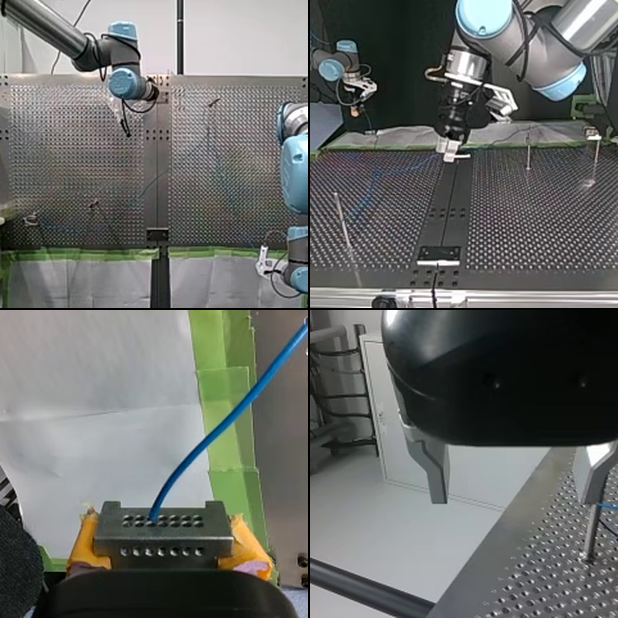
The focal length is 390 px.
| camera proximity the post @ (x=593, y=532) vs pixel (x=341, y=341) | post @ (x=593, y=532) |
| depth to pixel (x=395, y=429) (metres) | 1.8 |
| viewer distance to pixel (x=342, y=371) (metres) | 2.0 |
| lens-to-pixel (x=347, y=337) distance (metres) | 2.0 |
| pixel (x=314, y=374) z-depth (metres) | 2.0 |
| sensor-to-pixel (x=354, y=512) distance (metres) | 1.8 |
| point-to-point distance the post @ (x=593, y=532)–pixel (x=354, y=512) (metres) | 1.5 |
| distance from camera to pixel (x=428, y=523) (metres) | 1.7 |
